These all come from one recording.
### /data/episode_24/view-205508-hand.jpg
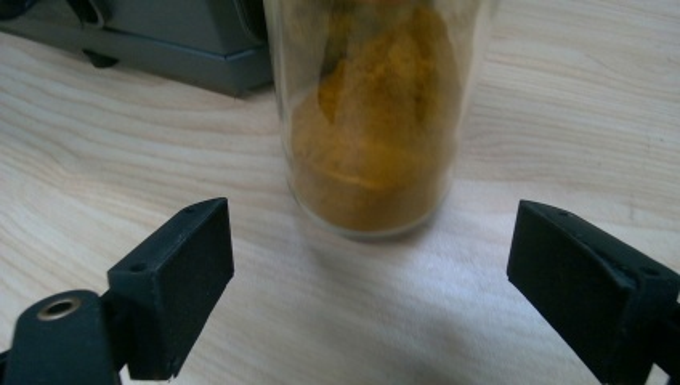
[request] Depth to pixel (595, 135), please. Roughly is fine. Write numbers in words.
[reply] sixteen centimetres
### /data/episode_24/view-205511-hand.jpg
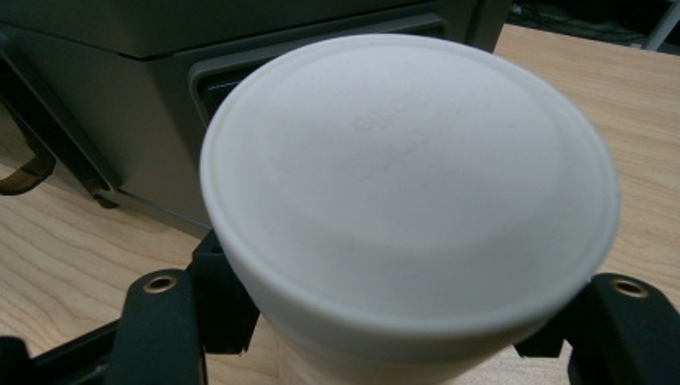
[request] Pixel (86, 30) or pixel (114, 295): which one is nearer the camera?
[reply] pixel (86, 30)
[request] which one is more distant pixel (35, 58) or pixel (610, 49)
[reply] pixel (610, 49)
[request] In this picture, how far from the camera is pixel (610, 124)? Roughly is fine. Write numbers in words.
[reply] twenty-four centimetres
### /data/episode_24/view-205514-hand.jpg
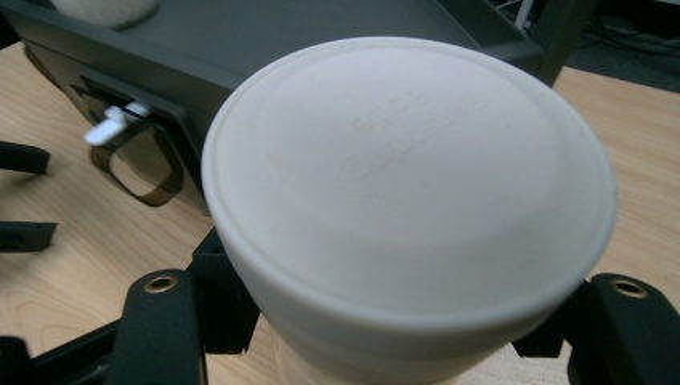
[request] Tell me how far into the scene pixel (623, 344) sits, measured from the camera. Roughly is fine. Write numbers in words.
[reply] six centimetres
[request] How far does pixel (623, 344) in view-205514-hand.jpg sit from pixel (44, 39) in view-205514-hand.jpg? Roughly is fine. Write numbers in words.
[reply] twenty-six centimetres
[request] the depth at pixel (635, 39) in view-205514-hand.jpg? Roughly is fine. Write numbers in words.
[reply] one hundred forty-nine centimetres
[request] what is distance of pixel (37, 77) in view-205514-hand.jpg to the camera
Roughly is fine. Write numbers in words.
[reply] thirty-nine centimetres
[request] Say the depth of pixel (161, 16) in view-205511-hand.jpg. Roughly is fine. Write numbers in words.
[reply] eight centimetres
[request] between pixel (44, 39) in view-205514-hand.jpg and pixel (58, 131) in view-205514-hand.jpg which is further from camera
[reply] pixel (58, 131) in view-205514-hand.jpg
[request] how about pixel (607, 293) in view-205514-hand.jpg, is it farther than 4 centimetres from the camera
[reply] yes
